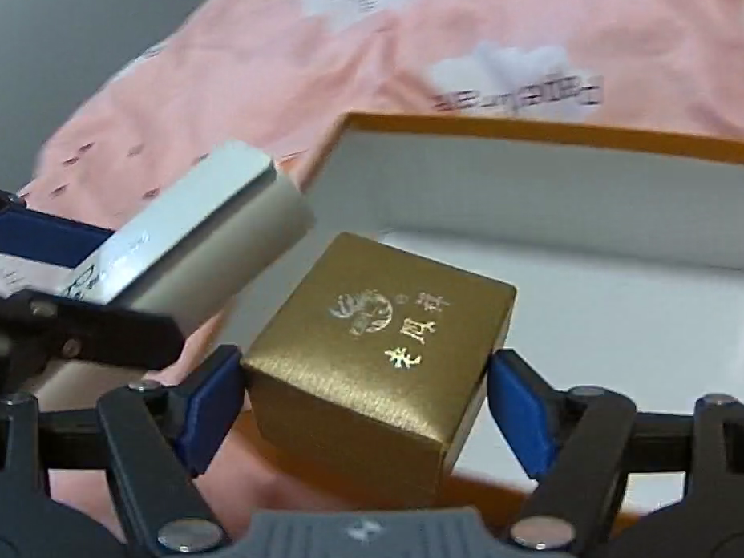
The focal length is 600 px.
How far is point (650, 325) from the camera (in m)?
0.352
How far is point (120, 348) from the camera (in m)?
0.147
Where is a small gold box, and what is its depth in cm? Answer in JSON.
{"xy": [367, 371], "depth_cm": 12.5}
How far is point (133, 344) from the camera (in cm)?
15.0
